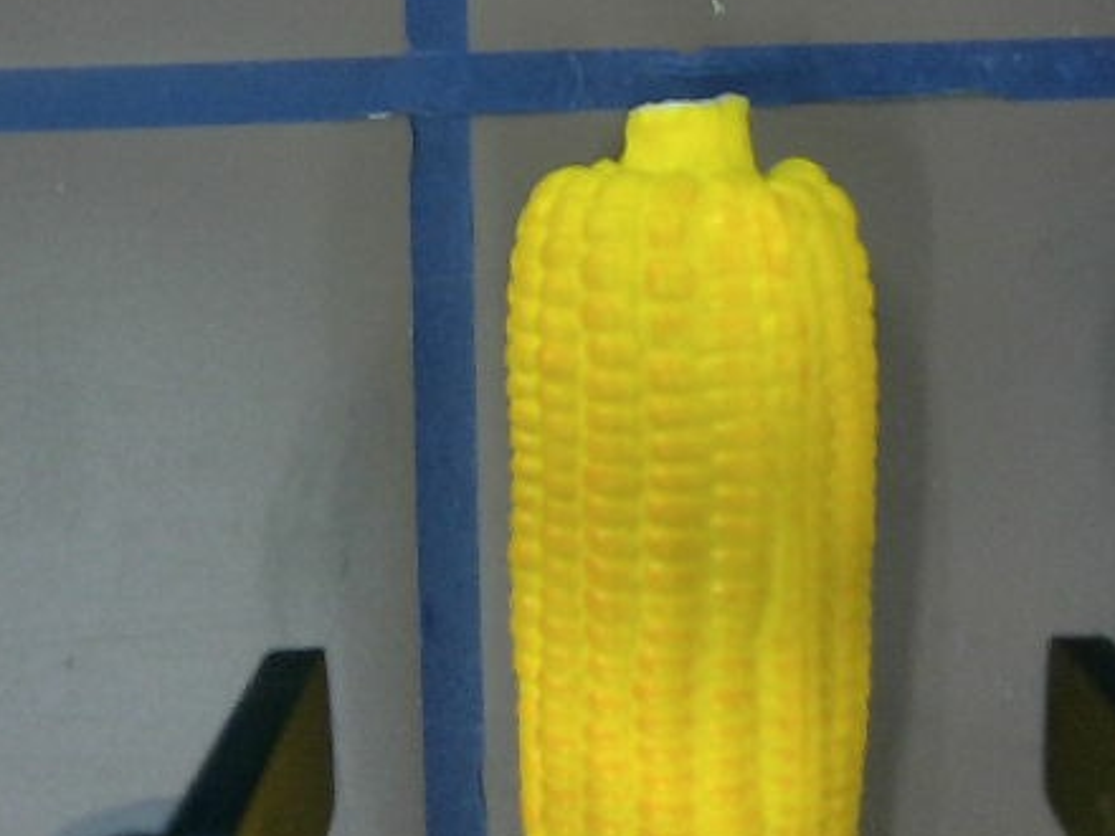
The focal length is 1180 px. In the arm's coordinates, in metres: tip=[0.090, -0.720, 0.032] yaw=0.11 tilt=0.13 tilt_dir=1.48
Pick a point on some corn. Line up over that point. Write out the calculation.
Corn: at (693, 305)
Going straight down, the gripper lands at: (680, 671)
Gap right in the image ≈ 0.003 m
Gap up in the image ≈ 0.051 m
Image right, in the arm's axes = (cos(yaw), sin(yaw)) = (cos(0.11), sin(0.11)) = (0.994, 0.110)
Image up, in the arm's axes = (-sin(yaw), cos(yaw)) = (-0.110, 0.994)
Move = gap right × image right + gap up × image up = 0.003 × (0.994, 0.110) + 0.051 × (-0.110, 0.994) = (-0.003, 0.051) m
Target = tip + move = (0.090, -0.720) + (-0.003, 0.051) = (0.087, -0.669) m
Distance to move = √((-0.003)² + 0.051²) = 0.051 m
Lined up to begin with (within 0.02 m)? 0.051 ≥ 0.02, so no
